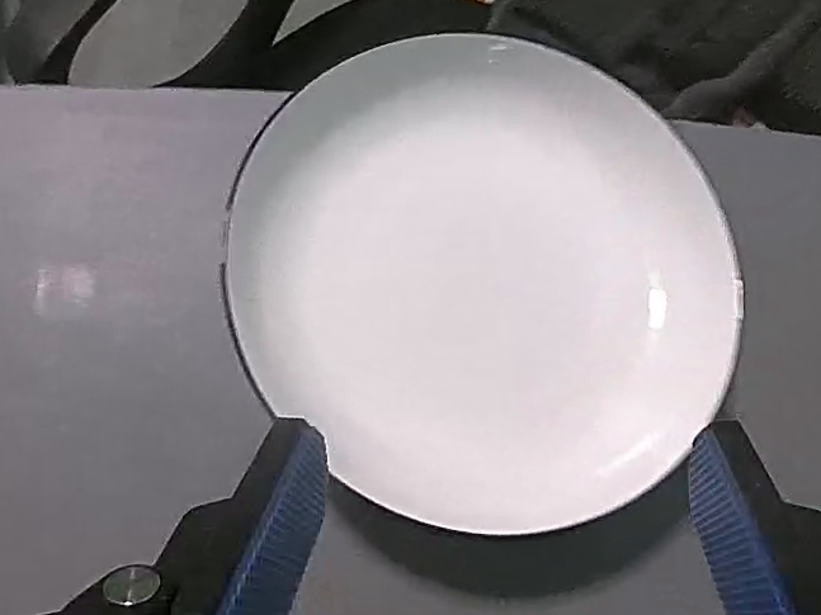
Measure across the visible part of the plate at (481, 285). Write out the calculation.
Actual span ≈ 16.7 cm
Opposite edges: (303, 91), (667, 476)
Apparent span = √((667 − 303)² + (476 − 91)²) = 530 px
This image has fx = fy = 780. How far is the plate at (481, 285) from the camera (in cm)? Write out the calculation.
Depth = focal length × actual span / apparent span = 780 × 16.7 / 530 = 24.6 cm
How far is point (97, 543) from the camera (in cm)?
21.1
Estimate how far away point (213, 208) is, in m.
0.266
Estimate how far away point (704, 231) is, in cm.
26.5
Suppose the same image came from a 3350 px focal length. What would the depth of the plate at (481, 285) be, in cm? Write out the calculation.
Depth = focal length × actual span / apparent span = 3350 × 16.7 / 530 = 105.6 cm
